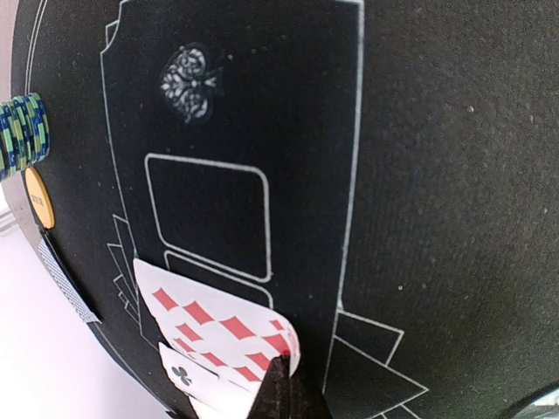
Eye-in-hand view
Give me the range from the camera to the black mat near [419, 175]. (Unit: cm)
About 5.0 centimeters.

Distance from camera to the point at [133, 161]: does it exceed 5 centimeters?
yes

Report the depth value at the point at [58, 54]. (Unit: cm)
Its depth is about 8.9 centimeters.

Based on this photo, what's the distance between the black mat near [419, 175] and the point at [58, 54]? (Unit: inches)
They're about 5.8 inches apart.

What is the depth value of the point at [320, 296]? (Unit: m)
I'd estimate 0.074 meters.

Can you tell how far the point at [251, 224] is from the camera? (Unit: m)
0.074 meters from the camera.

